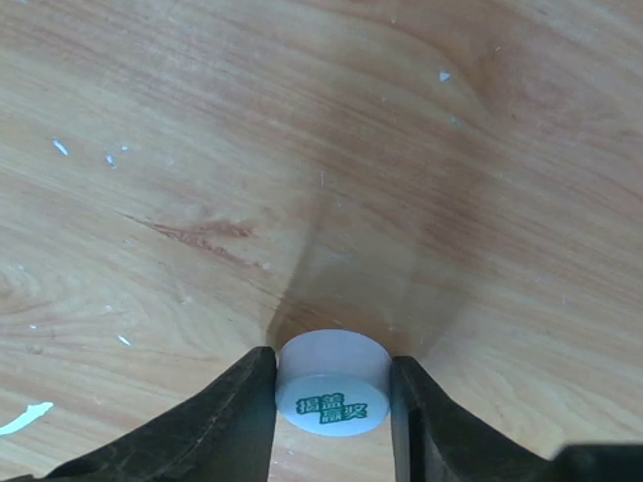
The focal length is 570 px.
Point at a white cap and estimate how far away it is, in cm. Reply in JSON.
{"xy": [334, 365], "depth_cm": 13.9}
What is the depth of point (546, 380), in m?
0.152
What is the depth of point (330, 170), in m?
0.121
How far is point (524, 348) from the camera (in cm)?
14.6
